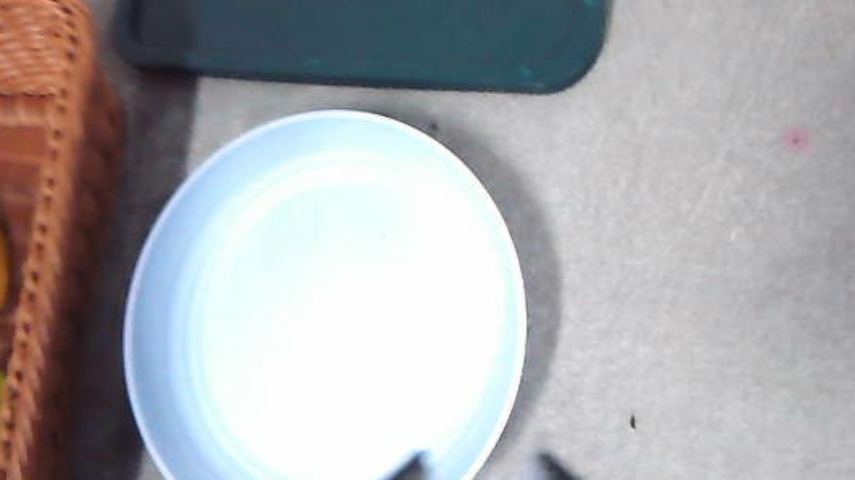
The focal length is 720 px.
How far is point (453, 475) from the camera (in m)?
0.313
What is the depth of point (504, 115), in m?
0.333
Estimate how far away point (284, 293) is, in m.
0.356
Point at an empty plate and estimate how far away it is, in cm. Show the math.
Location: (324, 321)
Endpoints: (126, 378), (520, 274)
Size in the image = √((520 − 126)² + (378 − 274)²) = 407 px
Physical size ≈ 18.4 cm
Distance from the camera = focal length × physical size / size in the image = 720 × 18.4 / 407 = 32.6 cm
